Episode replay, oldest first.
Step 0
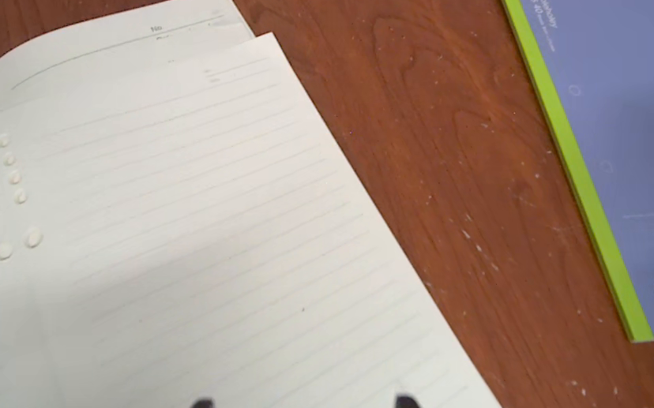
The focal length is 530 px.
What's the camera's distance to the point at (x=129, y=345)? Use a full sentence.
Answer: The point at (x=129, y=345) appears at a camera distance of 22.3 cm.
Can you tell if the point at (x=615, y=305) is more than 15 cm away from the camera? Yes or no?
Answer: yes
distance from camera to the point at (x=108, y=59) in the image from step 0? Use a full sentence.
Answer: The point at (x=108, y=59) in the image from step 0 appears at a camera distance of 27.3 cm.
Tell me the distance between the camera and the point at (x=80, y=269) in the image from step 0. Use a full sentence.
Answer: The distance from the camera to the point at (x=80, y=269) in the image from step 0 is 23.0 cm.
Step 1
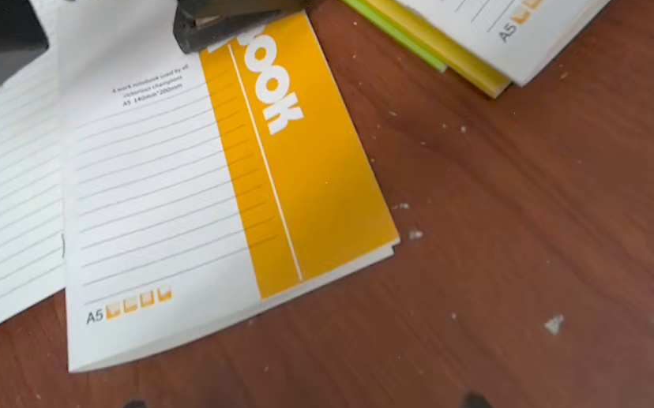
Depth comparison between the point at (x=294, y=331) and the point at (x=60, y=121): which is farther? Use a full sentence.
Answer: Of the point at (x=294, y=331) and the point at (x=60, y=121), the camera is farther from the point at (x=60, y=121).
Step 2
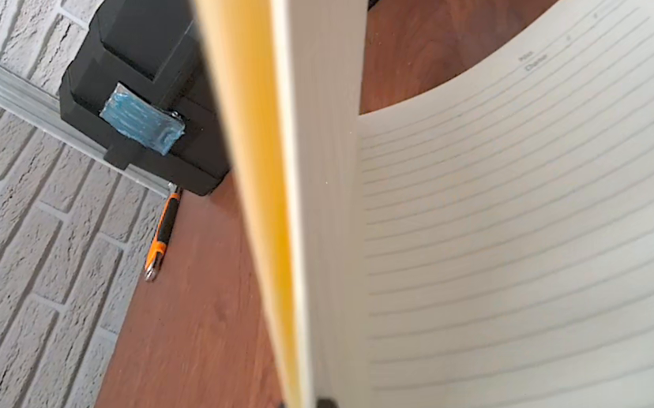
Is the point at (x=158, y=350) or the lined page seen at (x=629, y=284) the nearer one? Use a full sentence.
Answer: From the camera's viewpoint, the closer of the point at (x=158, y=350) and the lined page seen at (x=629, y=284) is the lined page seen at (x=629, y=284).
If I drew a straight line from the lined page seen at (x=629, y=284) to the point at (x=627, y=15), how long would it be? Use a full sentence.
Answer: The point at (x=627, y=15) lies at a distance from the lined page seen at (x=629, y=284) of about 10.2 cm.
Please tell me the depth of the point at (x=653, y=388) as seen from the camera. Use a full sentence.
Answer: Along the camera's viewing axis, the point at (x=653, y=388) is 14.2 cm out.
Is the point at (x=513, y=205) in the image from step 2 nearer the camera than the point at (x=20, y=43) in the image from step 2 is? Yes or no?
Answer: yes
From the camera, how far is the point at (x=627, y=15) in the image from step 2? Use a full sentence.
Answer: Relative to the camera, the point at (x=627, y=15) in the image from step 2 sits at a depth of 19.9 cm.
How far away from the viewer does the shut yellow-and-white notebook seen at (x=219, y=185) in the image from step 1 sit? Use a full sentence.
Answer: The depth at the shut yellow-and-white notebook seen at (x=219, y=185) in the image from step 1 is 25.1 cm.
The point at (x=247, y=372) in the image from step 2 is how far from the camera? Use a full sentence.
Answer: The depth at the point at (x=247, y=372) in the image from step 2 is 33.3 cm.
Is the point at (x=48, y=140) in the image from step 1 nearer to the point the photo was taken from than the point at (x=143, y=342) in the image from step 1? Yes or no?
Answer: no
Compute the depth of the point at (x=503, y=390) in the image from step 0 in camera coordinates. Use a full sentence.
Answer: The point at (x=503, y=390) in the image from step 0 is at a depth of 24.6 cm.
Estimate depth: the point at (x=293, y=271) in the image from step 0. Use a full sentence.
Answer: Relative to the camera, the point at (x=293, y=271) in the image from step 0 sits at a depth of 24.7 cm.
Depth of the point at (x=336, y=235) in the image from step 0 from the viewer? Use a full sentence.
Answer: The depth of the point at (x=336, y=235) in the image from step 0 is 25.7 cm.
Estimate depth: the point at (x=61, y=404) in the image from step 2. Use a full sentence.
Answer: The point at (x=61, y=404) in the image from step 2 lies at roughly 59.9 cm from the camera.
